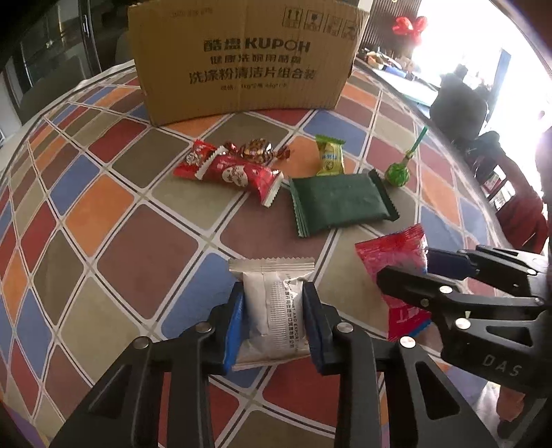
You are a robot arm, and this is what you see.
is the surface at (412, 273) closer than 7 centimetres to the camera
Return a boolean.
false
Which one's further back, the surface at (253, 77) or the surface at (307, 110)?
the surface at (307, 110)
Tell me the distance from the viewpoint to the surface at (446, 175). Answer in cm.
roughly 22.1 centimetres
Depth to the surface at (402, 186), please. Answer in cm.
roughly 19.0 centimetres
